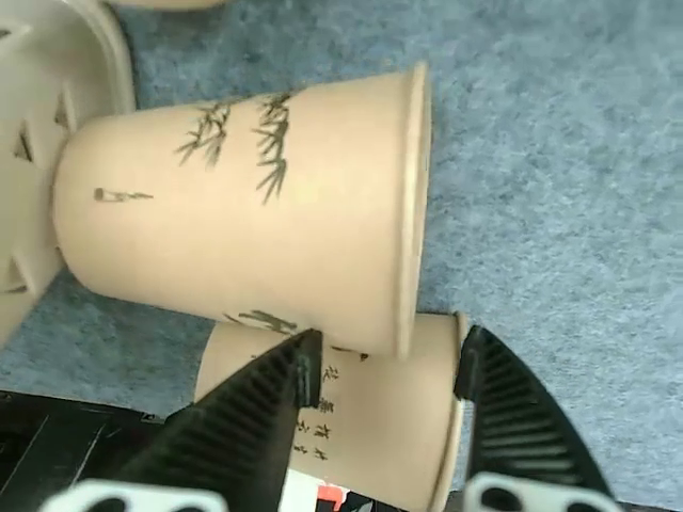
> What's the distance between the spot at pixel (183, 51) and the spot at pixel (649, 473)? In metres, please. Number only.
0.323
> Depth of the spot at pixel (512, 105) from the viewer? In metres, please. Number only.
0.151
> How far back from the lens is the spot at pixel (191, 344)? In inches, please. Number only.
9.5
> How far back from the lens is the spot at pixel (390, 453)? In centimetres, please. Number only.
17.1
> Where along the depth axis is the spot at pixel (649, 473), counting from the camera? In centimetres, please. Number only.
27.8
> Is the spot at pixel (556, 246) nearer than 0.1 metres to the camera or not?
No
